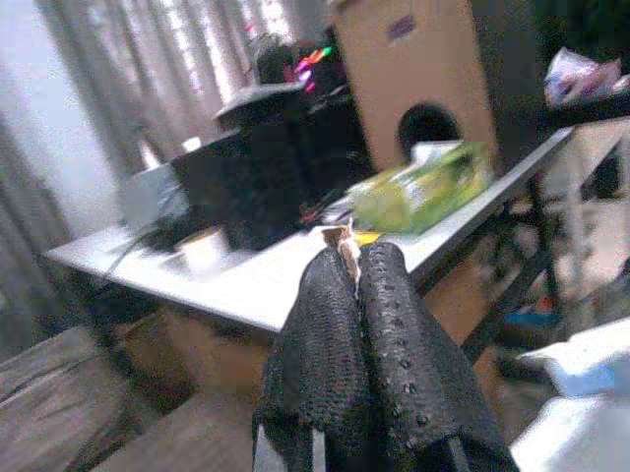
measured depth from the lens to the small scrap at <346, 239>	0.097 m
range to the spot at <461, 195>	0.580 m
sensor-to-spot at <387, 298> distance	0.070 m
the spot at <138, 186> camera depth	1.066 m
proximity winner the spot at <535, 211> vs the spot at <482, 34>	the spot at <482, 34>
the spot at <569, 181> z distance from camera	0.882 m
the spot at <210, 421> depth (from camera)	0.760 m
